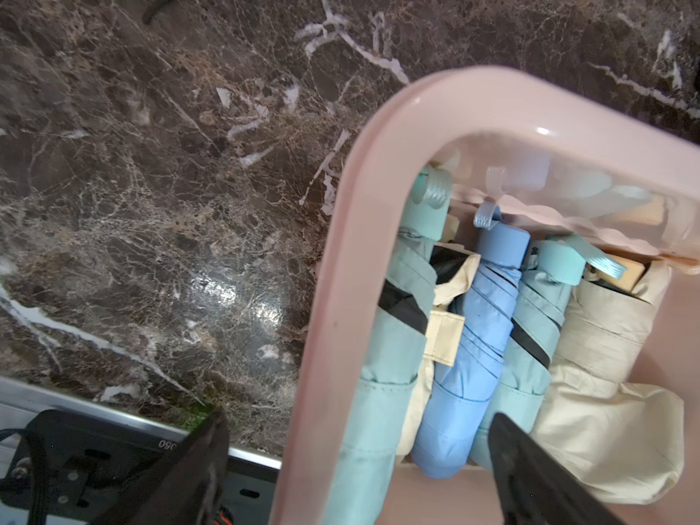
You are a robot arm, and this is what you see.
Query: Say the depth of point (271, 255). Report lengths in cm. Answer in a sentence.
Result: The camera sees point (271, 255) at a depth of 20.5 cm.
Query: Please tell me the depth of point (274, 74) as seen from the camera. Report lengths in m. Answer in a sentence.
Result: From the viewpoint of this photo, point (274, 74) is 0.180 m away.
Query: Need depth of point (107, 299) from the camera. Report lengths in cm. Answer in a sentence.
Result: From where the picture was taken, point (107, 299) is about 19.5 cm away.
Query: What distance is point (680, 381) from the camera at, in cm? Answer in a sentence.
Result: Point (680, 381) has a depth from the camera of 18.8 cm.
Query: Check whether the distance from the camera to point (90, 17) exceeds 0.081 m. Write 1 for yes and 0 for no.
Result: 1
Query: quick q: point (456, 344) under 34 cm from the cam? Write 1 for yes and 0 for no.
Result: 1
